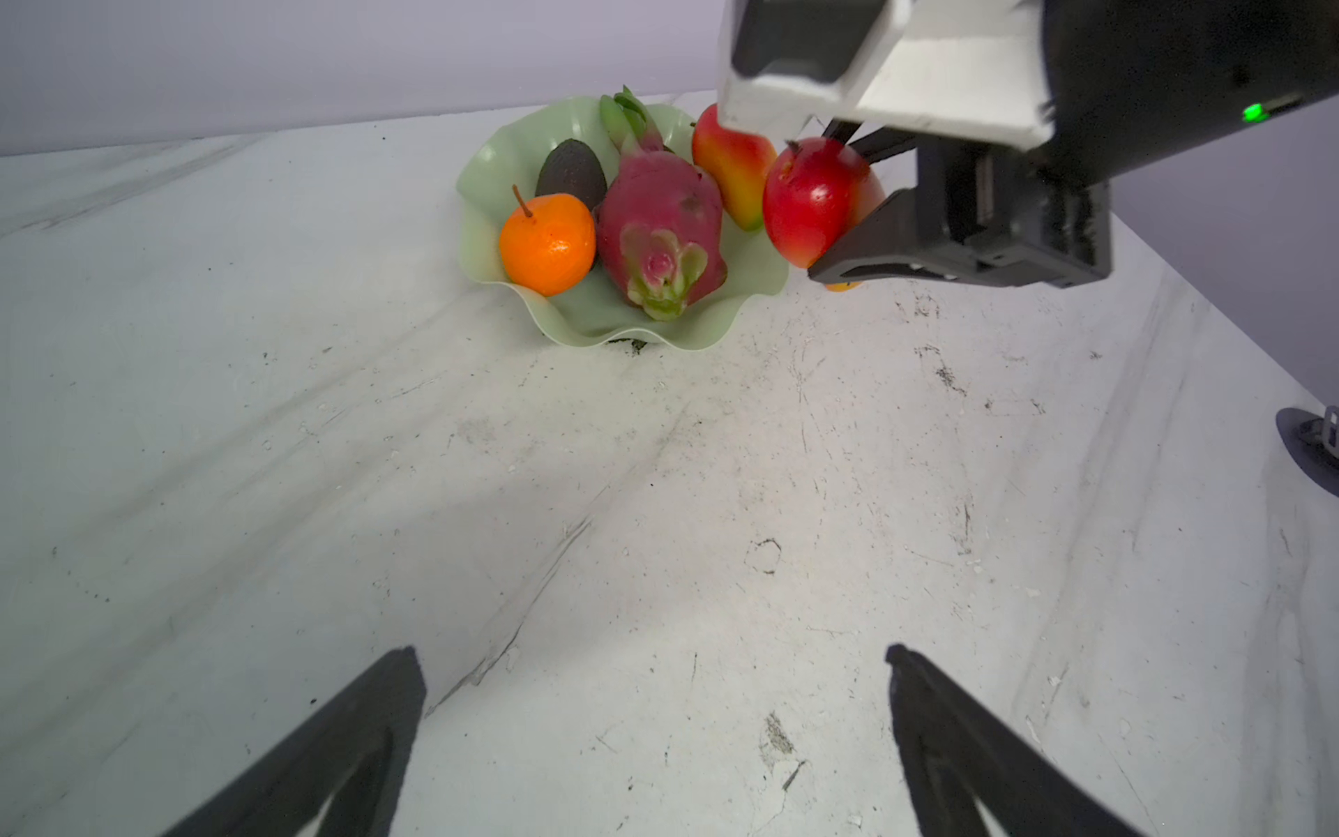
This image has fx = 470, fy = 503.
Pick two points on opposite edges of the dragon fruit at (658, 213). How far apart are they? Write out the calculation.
Actual size ≈ 14.7 cm
Edge pixels: (653, 120), (665, 320)
Size in the image = √((665 − 653)² + (320 − 120)²) = 200 px
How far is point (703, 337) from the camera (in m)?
0.287
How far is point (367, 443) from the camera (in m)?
0.281
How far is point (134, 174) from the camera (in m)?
0.350
